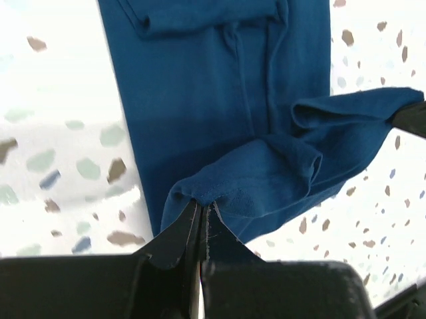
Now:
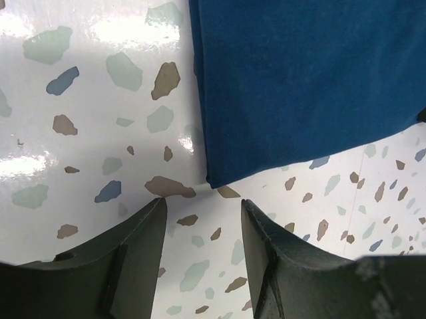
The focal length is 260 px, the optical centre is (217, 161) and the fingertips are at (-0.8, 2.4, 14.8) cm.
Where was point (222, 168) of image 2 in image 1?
[160, 225]
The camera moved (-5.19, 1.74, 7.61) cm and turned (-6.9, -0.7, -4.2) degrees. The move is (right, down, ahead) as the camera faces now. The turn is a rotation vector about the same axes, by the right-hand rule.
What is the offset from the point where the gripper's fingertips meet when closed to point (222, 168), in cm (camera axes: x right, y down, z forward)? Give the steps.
Match in image 1: (160, 225)
Lens distortion: small
Corrected for the turn = (160, 225) rotated by (6.9, 0.7, 4.2) degrees = (161, 188)
Parallax in x = 161 - 222 = -61 px
Pixels from centre = 161 - 217 = -56 px
Depth = (focal length * move right - pixels from centre * move ahead) / parallax = (260 * (-5.19) - (-56) * 7.61) / (-61) = (-1349.4 - (-426.16)) / (-61) = -923.24 / (-61) = 15.1 cm
Right of the camera = (x - centre x) * depth / focal length = (222 - 217) * 15.1 / 260 = 0.3 cm
Down from the camera = (y - centre y) * depth / focal length = (168 - 161) * 15.1 / 260 = 0.4 cm
From the fingertips = (right, down, depth) - fingertips = (0.3, 0.4, 15.1) - (-0.8, 2.4, 14.8) = (1.1, -2.0, 0.3) cm
If I closed now, would that point be between the fingertips? no
